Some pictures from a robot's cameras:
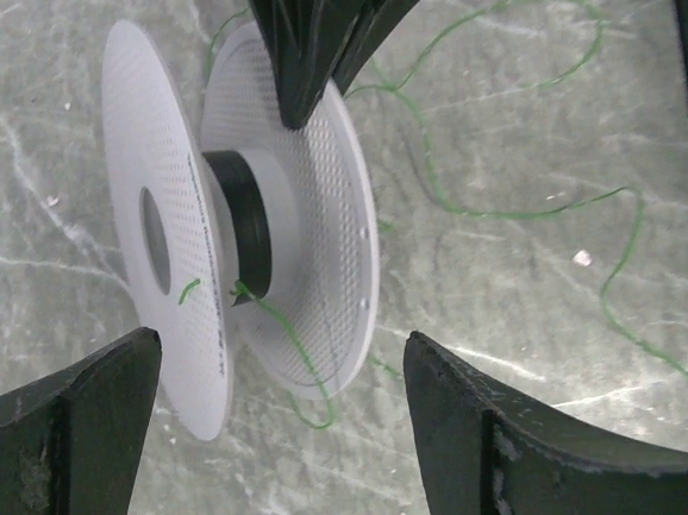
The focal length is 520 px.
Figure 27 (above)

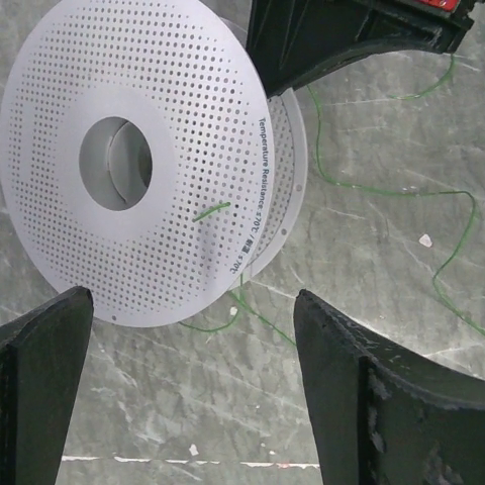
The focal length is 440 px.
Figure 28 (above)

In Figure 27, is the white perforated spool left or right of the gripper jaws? left
